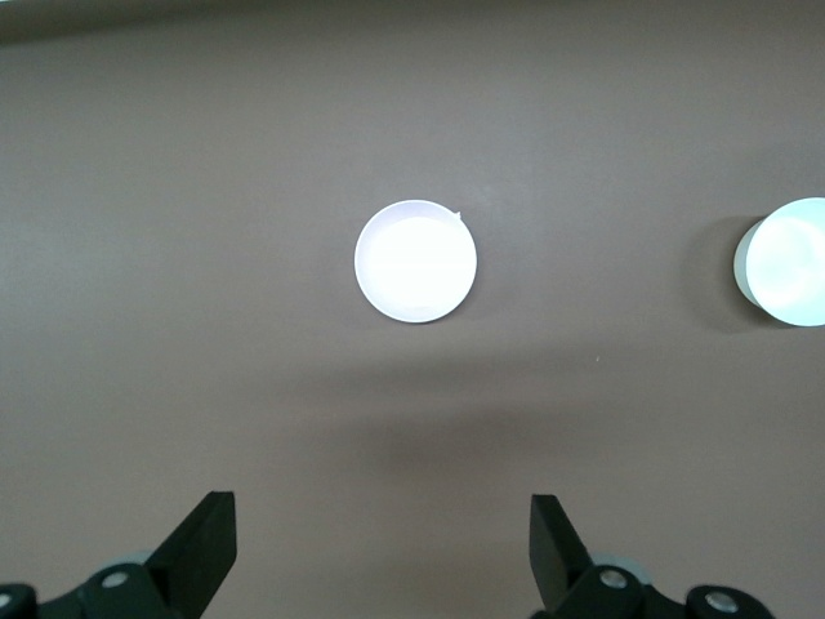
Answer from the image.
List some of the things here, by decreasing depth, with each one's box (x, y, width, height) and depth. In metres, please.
white round lid: [354, 200, 123, 122], 0.532 m
white cup: [733, 197, 92, 129], 0.488 m

